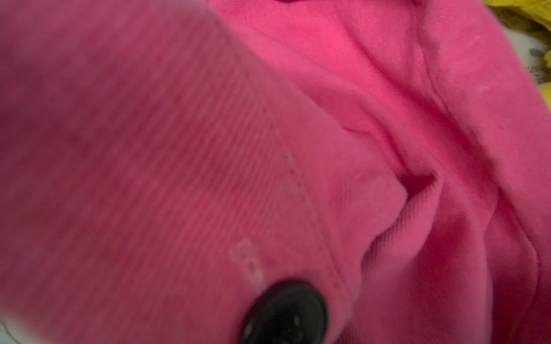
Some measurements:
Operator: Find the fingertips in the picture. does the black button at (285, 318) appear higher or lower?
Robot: lower
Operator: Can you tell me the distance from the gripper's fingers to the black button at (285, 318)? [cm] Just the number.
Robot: 3.5
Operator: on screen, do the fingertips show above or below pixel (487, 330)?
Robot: above
